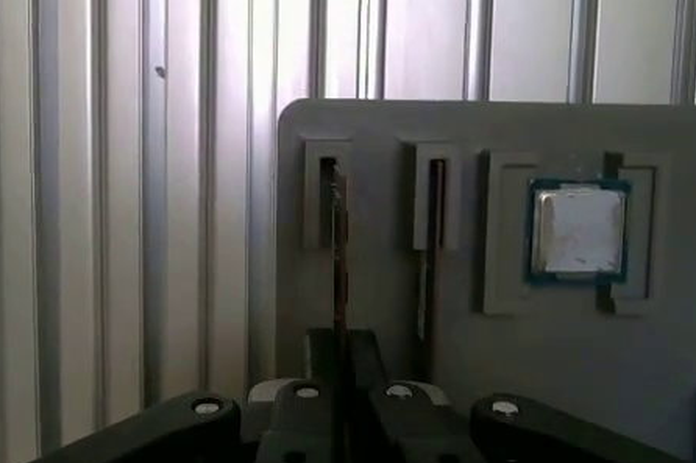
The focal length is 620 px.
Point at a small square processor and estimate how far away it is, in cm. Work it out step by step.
Pixel: (576, 215)
Opposite edges: (576, 279), (579, 181)
Apparent span = √((579 - 576)² + (279 - 181)²) = 98 px
Actual span ≈ 3.5 cm
Depth = focal length × actual span / apparent span = 620 × 3.5 / 98 = 22.1 cm
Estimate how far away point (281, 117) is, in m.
0.22
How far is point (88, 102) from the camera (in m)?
0.23
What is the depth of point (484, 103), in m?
0.22
